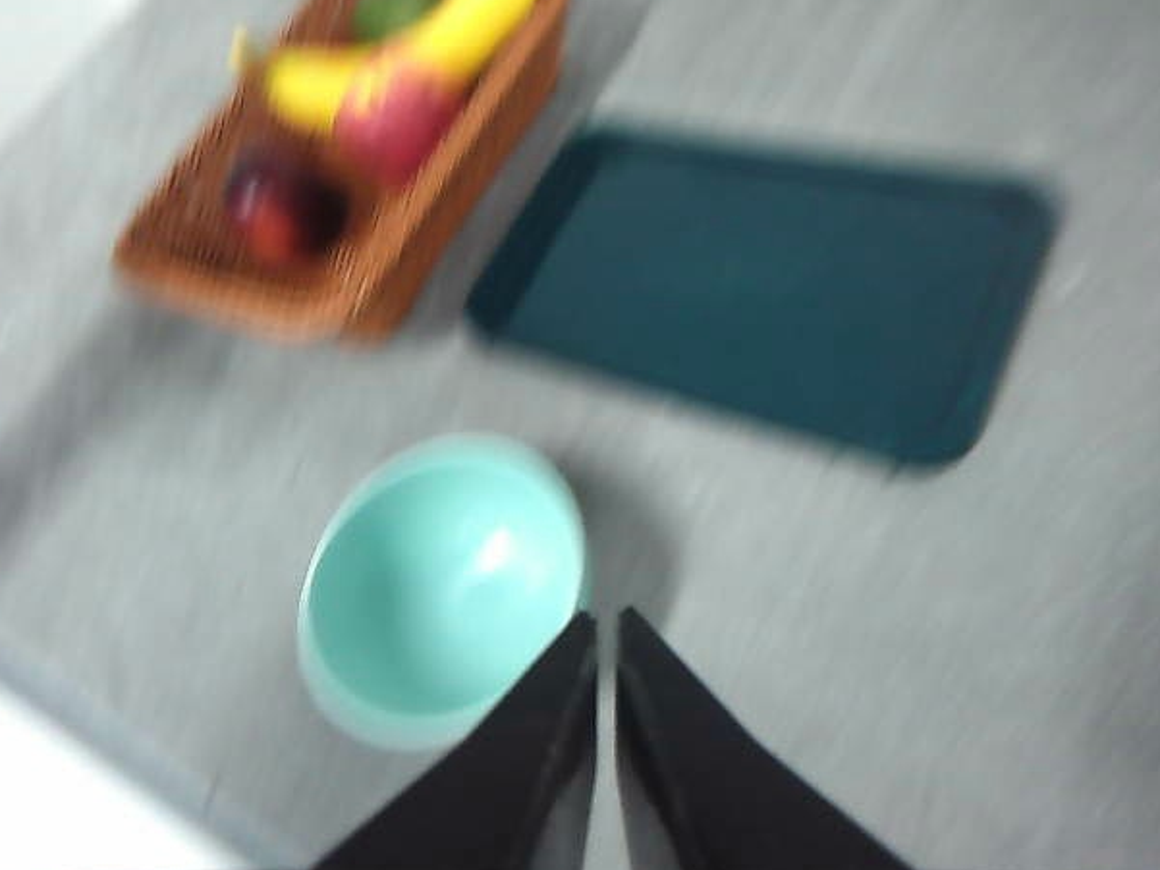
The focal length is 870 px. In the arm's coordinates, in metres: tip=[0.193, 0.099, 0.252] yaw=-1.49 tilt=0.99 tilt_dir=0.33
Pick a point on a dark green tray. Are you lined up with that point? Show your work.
Dark green tray: at (838, 301)
Spot straight below the gripper: (824, 854)
Offset right in the picture ≈ 0.038 m
Offset up in the picture ≈ 0.231 m
Picture right, in the arm's axes = (cos(yaw), sin(yaw)) = (cos(-1.49), sin(-1.49)) = (0.081, -0.997)
Picture up, in the arm's axes = (-sin(yaw), cos(yaw)) = (0.997, 0.081)
Move = offset right × picture right + offset up × picture up = 0.038 × (0.081, -0.997) + 0.231 × (0.997, 0.081) = (0.233, -0.019) m
Goal = tip + move = (0.193, 0.099) + (0.233, -0.019) = (0.426, 0.080) m
Distance to move = √(0.233² + (-0.019)²) = 0.234 m
Lined up (within 0.02 m)? 0.234 ≥ 0.02, so no
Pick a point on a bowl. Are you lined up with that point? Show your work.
Bowl: at (446, 571)
Spot straight below the gripper: (824, 854)
Offset right in the picture ≈ -0.145 m
Offset up in the picture ≈ 0.113 m
Picture right, in the arm's axes = (cos(yaw), sin(yaw)) = (cos(-1.49), sin(-1.49)) = (0.081, -0.997)
Picture up, in the arm's axes = (-sin(yaw), cos(yaw)) = (0.997, 0.081)
Move = offset right × picture right + offset up × picture up = -0.145 × (0.081, -0.997) + 0.113 × (0.997, 0.081) = (0.101, 0.154) m
Goal = tip + move = (0.193, 0.099) + (0.101, 0.154) = (0.294, 0.253) m
Distance to move = √(0.101² + 0.154²) = 0.184 m
Lined up (within 0.02 m)? 0.184 ≥ 0.02, so no
